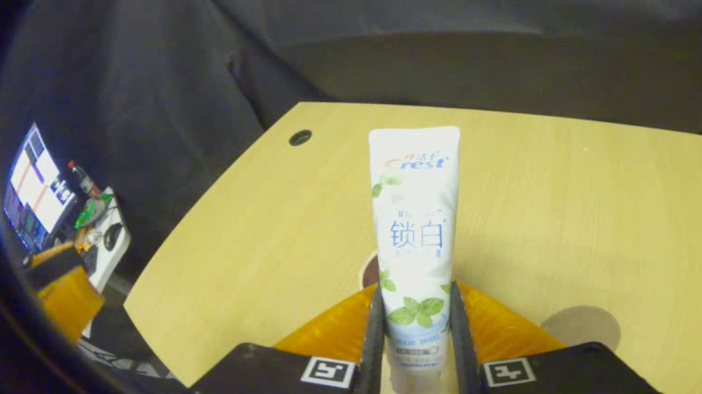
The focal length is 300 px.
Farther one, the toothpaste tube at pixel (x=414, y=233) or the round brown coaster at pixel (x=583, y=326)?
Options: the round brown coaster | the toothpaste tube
the round brown coaster

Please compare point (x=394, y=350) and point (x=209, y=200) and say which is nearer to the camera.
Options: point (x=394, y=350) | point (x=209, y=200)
point (x=394, y=350)

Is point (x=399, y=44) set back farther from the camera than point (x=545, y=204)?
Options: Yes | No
Yes

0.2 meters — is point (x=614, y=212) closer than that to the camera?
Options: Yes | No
No

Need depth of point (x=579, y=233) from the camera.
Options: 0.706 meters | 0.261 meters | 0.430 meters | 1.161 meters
0.261 meters

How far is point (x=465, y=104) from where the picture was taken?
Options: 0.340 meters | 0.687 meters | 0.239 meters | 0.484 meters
0.484 meters

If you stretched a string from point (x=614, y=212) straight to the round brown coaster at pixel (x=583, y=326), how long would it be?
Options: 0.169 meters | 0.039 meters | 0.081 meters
0.169 meters

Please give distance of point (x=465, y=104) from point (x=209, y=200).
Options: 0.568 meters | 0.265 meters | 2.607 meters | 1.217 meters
0.568 meters

